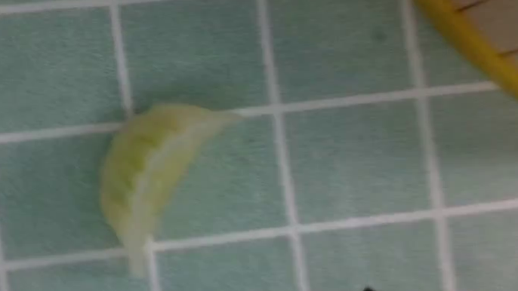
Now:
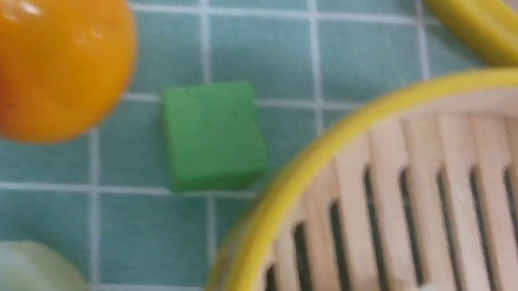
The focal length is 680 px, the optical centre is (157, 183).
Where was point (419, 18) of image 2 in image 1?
out of view
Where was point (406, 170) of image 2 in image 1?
out of view
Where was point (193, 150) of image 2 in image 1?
out of view
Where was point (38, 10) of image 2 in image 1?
out of view
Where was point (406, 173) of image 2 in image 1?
out of view
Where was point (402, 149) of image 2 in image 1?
out of view
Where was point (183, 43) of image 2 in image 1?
out of view
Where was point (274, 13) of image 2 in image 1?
out of view
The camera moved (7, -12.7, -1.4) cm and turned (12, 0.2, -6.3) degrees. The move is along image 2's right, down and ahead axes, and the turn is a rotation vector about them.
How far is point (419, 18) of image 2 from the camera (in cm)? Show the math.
Match in image 1: out of view, so can't triangulate
Depth ≈ 28.9 cm
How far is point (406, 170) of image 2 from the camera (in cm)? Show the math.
Match in image 1: out of view, so can't triangulate
Depth ≈ 24.9 cm
